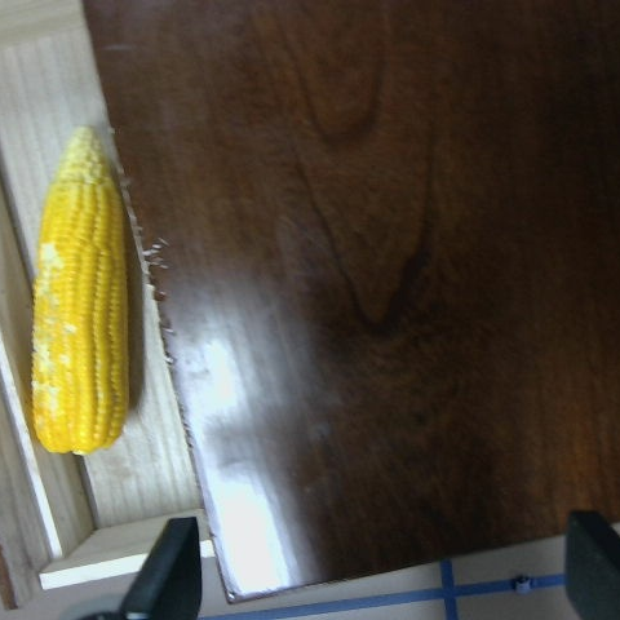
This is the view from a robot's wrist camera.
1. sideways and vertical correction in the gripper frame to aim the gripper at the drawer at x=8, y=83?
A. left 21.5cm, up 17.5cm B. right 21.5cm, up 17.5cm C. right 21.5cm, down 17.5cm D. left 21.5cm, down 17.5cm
A
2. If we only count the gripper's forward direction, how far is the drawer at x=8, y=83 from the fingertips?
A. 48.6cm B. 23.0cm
B
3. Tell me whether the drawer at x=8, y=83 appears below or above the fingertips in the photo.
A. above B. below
A
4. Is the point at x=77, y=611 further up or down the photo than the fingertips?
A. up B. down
B
